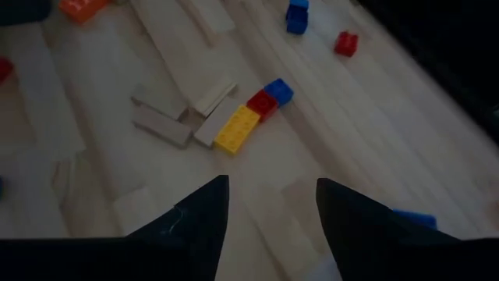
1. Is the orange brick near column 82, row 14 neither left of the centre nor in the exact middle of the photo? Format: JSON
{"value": "no"}
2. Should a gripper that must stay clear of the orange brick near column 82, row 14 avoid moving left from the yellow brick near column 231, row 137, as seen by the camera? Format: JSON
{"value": "yes"}
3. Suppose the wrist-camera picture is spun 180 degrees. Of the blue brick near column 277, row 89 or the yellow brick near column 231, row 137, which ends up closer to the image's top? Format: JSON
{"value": "the yellow brick"}
